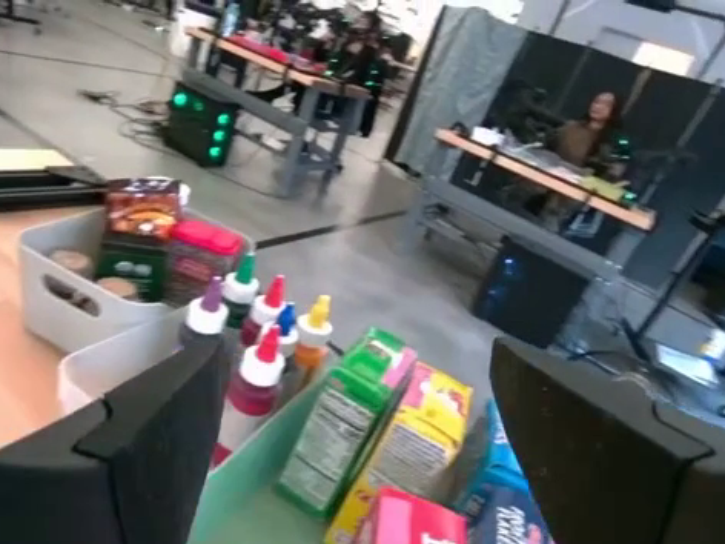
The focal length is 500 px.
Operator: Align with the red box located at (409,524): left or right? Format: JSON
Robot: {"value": "right"}
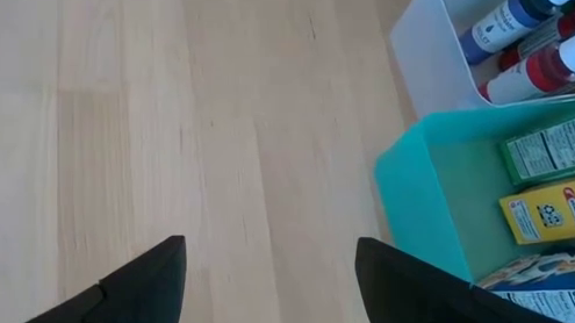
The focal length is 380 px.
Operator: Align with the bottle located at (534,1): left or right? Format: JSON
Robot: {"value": "right"}
